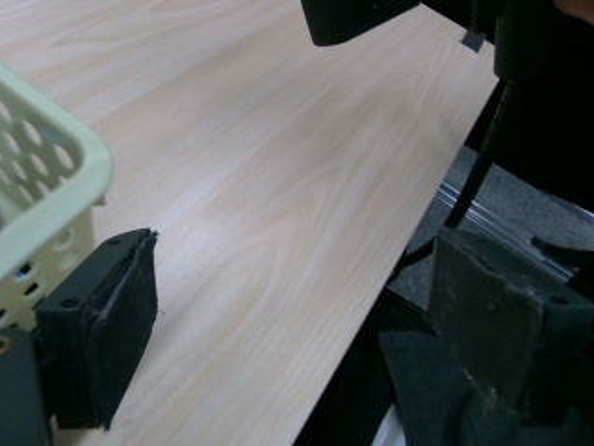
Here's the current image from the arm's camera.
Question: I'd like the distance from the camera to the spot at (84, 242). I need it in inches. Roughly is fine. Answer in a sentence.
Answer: The camera sees the spot at (84, 242) at a depth of 6 inches.

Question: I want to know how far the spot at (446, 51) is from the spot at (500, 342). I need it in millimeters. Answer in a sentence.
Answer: The distance of the spot at (446, 51) from the spot at (500, 342) is about 421 millimeters.

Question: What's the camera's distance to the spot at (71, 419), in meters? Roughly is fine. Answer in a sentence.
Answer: The spot at (71, 419) lies at roughly 0.06 meters from the camera.

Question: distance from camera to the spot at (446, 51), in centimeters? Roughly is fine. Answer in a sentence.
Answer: The camera sees the spot at (446, 51) at a depth of 43 centimeters.

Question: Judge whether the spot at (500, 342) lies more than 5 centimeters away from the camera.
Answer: Yep.

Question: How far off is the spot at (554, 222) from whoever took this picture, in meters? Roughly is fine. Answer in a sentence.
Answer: In this image, the depth of the spot at (554, 222) is roughly 1.51 meters.

